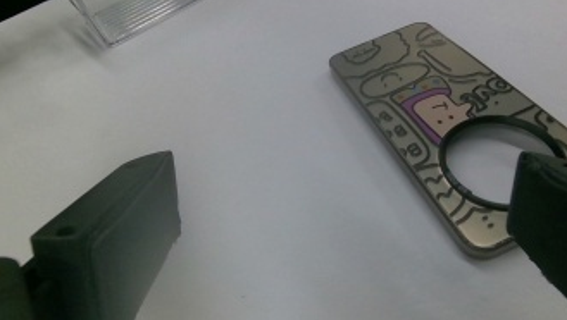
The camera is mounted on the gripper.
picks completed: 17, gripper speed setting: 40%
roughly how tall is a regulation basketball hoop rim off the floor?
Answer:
The rim is about 3.05 m, or 10 feet, above the floor.
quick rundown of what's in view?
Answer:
A flat, metallic-looking item like a phone or phone case, covered in cartoon doodles, lies on a white surface at the right, with a thin black ring over it. Part of a clear ribbed object shows at the top left. Dark gripper fingers come in from the left and right edges.
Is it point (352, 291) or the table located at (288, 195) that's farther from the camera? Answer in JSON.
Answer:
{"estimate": "table located at (288, 195)"}
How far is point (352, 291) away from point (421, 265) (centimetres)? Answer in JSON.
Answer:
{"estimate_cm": 3.3}
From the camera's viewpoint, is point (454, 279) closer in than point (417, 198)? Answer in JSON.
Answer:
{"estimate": true}
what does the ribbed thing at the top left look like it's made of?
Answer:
It looks like clear plastic, though it could be glass.
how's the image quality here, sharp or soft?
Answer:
It's a bit soft and grainy, but the main shapes are easy to make out.
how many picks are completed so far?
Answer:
17 picks
